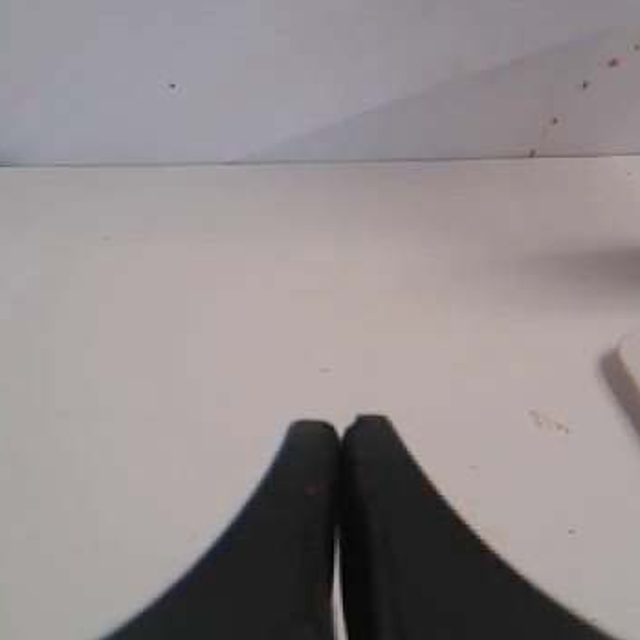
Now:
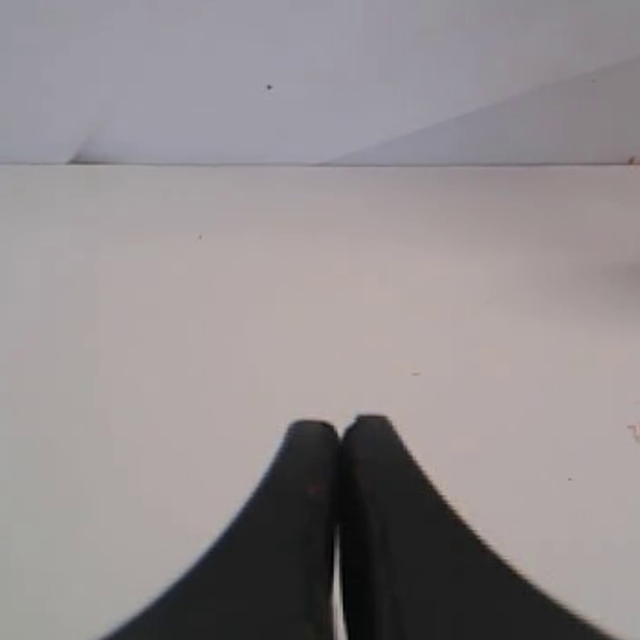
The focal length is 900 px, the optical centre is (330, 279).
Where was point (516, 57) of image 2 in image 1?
[417, 54]
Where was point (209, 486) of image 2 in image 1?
[115, 494]
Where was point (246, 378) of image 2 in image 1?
[153, 382]
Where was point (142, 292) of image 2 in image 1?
[43, 298]
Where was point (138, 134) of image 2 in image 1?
[37, 135]
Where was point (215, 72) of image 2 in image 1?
[115, 71]
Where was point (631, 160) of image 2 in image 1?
[532, 153]
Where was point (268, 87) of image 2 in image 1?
[171, 85]
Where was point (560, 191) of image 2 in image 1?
[464, 185]
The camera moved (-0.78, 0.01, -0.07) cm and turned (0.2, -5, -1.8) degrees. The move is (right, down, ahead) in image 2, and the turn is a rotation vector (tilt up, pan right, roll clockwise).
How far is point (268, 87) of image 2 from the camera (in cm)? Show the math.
In image 1: (171, 85)
Lens distortion: small
Without the rotation = (171, 85) rotated by (-0.2, 5, 1.8) degrees = (257, 87)
Disparity in x = 257 − 268 = -11 px
Pixels from centre = 257 − 330 = -73 px
Depth = (focal length × move right − pixels from centre × move ahead) ÷ disparity = (900 × (-0.78) − (-73) × (-0.07)) ÷ (-11) = (-702 − 5.11) ÷ (-11) = -707.11 ÷ (-11) = 64.3 cm
